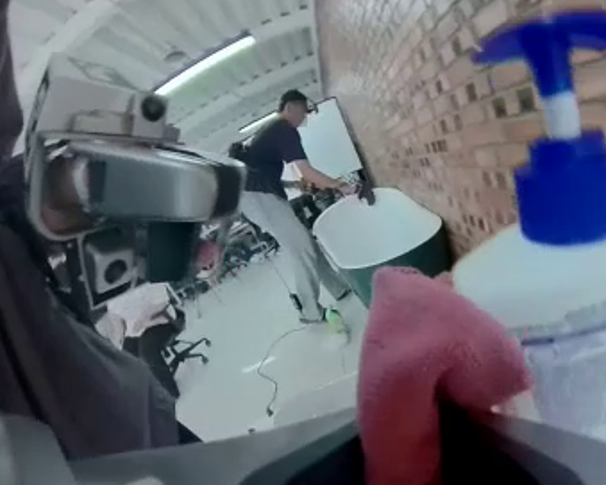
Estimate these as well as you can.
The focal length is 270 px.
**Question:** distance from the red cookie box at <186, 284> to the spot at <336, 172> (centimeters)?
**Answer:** Not in the image.

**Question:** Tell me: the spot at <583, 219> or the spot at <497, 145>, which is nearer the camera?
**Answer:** spot at <583, 219>

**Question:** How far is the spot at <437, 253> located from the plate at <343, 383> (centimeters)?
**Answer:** Not in view.

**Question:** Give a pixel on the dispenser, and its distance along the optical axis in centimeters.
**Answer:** <578, 280>, 3.9 cm

